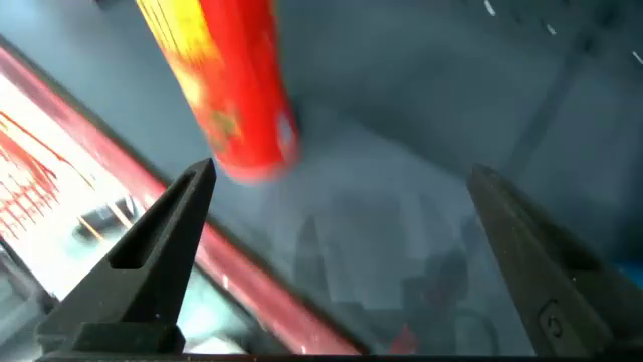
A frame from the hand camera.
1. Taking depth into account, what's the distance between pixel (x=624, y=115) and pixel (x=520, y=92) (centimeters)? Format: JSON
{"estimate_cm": 7.7}
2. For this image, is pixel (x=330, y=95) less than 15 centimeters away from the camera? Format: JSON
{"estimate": false}
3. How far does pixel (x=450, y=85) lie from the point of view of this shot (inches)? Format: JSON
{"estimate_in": 11.6}
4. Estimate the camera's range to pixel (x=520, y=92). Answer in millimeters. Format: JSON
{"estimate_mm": 285}
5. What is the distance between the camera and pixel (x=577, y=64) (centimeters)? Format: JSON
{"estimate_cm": 28.5}
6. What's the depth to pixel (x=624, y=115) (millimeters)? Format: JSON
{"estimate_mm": 263}
